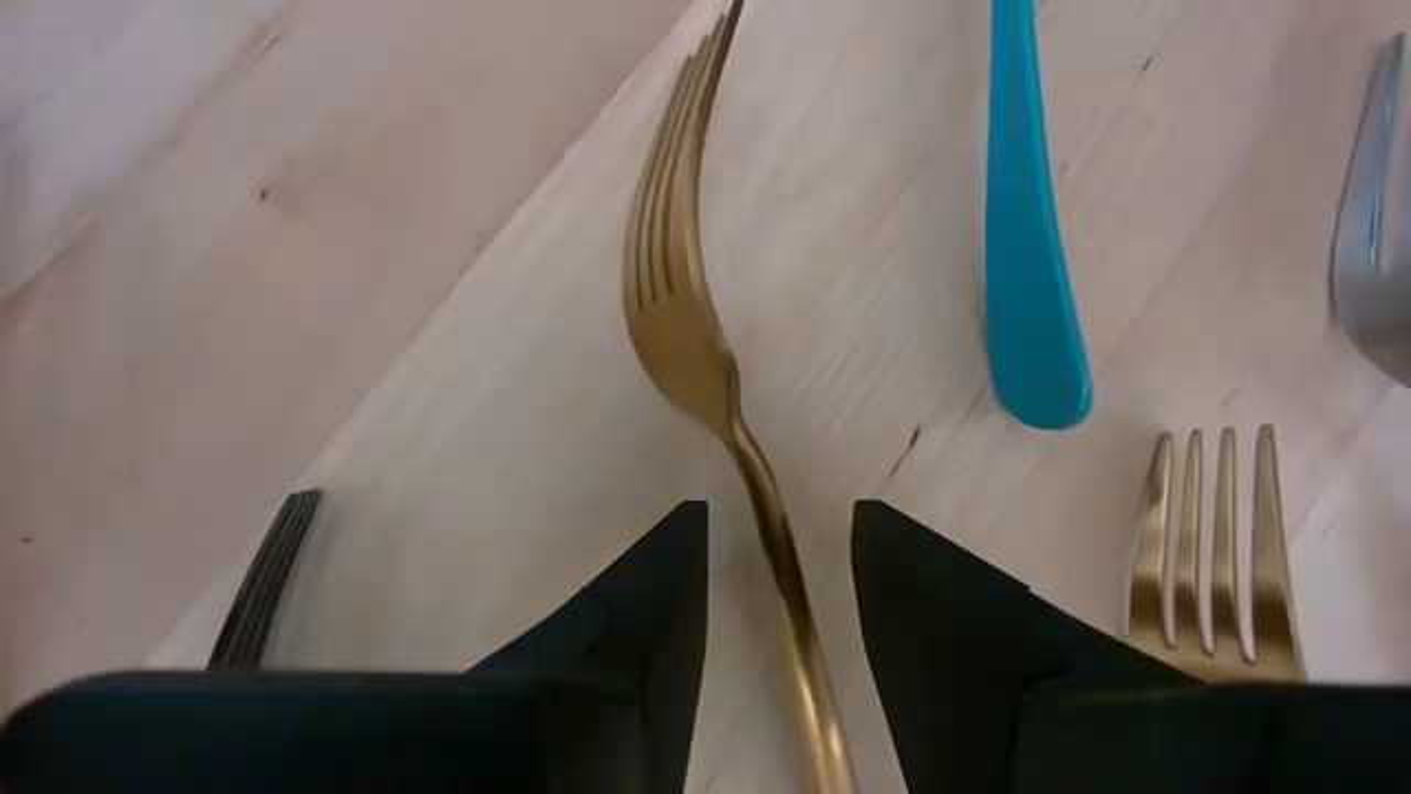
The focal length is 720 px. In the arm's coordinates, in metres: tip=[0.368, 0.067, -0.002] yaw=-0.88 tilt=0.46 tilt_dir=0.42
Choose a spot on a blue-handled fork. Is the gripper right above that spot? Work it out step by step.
Blue-handled fork: at (1026, 221)
Spot straight below the gripper: (771, 526)
Offset right in the picture: about 0.037 m
Offset up in the picture: about 0.047 m
Picture right, in the arm's axes = (cos(yaw), sin(yaw)) = (cos(-0.88), sin(-0.88)) = (0.637, -0.771)
Picture up, in the arm's axes = (-sin(yaw), cos(yaw)) = (0.771, 0.637)
Move = offset right * picture right + offset up * picture up = 0.037 * (0.637, -0.771) + 0.047 * (0.771, 0.637) = (0.060, 0.001) m
Target = tip + move = (0.368, 0.067) + (0.060, 0.001) = (0.428, 0.068) m
Length of the move = sqrt(0.060^2 + 0.001^2) = 0.060 m
Lined up (within 0.02 m)? 0.060 >= 0.02, so no
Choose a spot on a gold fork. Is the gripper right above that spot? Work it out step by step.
Gold fork: at (711, 356)
Spot straight below the gripper: (771, 526)
Offset right in the picture: about -0.011 m
Offset up in the picture: about 0.026 m
Picture right, in the arm's axes = (cos(yaw), sin(yaw)) = (cos(-0.88), sin(-0.88)) = (0.637, -0.771)
Picture up, in the arm's axes = (-sin(yaw), cos(yaw)) = (0.771, 0.637)
Move = offset right * picture right + offset up * picture up = -0.011 * (0.637, -0.771) + 0.026 * (0.771, 0.637) = (0.013, 0.025) m
Target = tip + move = (0.368, 0.067) + (0.013, 0.025) = (0.381, 0.092) m
Length of the move = sqrt(0.013^2 + 0.025^2) = 0.028 m
Lined up (within 0.02 m)? 0.028 >= 0.02, so no
